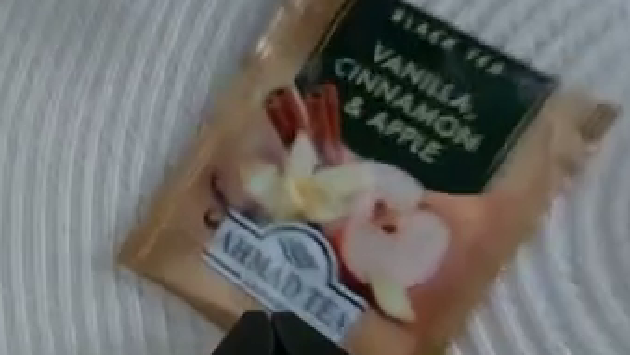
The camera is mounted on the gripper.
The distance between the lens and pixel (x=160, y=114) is 0.134 metres.
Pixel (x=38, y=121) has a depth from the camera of 0.137 metres.
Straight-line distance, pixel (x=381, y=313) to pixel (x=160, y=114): 0.065 metres.
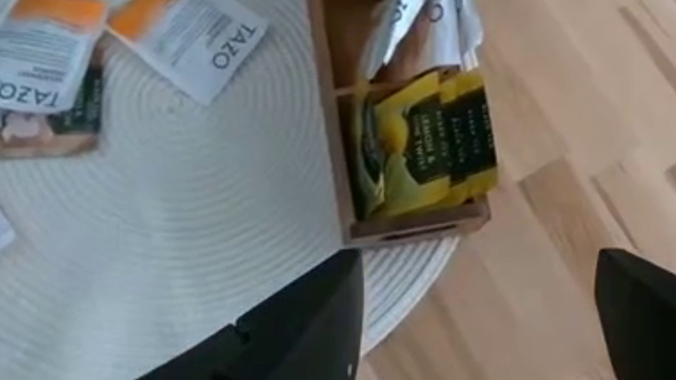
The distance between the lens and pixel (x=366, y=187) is 0.296 metres.
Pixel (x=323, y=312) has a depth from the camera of 0.079 metres.
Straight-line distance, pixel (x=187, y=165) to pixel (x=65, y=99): 0.078 metres.
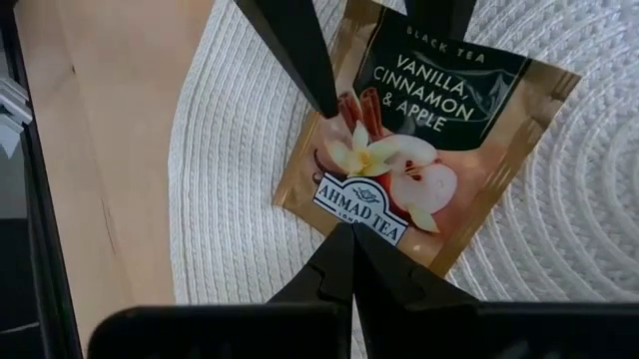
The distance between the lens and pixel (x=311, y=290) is 0.061 metres.
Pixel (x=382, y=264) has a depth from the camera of 0.074 metres.
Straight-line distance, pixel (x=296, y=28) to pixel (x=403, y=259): 0.060 metres.
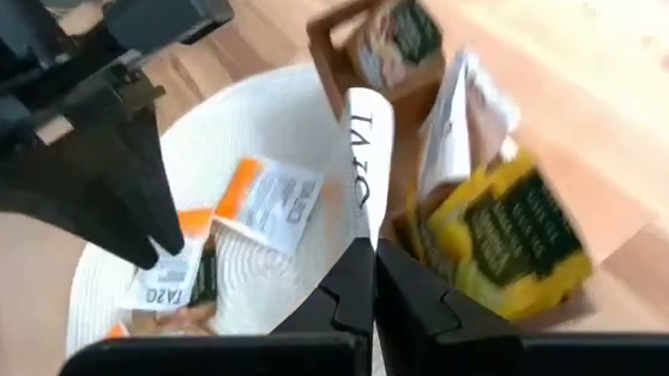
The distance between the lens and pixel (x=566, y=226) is 0.167 metres.
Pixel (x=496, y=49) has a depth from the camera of 0.302 metres.
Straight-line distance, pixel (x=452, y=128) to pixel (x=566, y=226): 0.070 metres.
